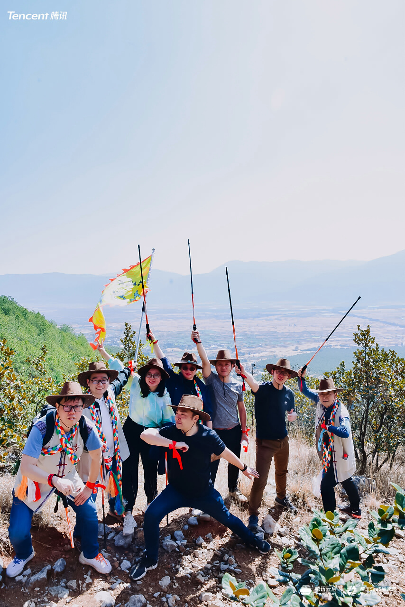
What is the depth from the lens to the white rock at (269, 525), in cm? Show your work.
Edges: (269, 514), (269, 534)
Physical size parallel to the image plane ≈ 25.8 cm
Size in the image = 534 − 514 = 20 px
Focal length ≈ 350 px
Distance = focal length × physical size / size in the image = 350 × 25.8 / 20 = 451.5 cm
